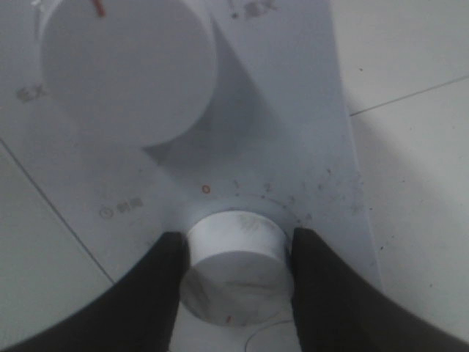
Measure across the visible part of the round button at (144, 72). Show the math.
Real size ≈ 3.7 cm
Edge pixels: (42, 72), (216, 72)
Size in the image = 216 - 42 = 174 px
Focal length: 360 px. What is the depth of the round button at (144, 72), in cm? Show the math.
Depth = focal length · real size / size in the image = 360 · 3.7 / 174 = 7.7 cm
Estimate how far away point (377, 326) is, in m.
0.067
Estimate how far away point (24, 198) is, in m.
0.117
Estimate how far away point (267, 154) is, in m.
0.113
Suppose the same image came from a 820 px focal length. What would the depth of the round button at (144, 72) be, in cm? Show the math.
Depth = focal length · real size / size in the image = 820 · 3.7 / 174 = 17.4 cm
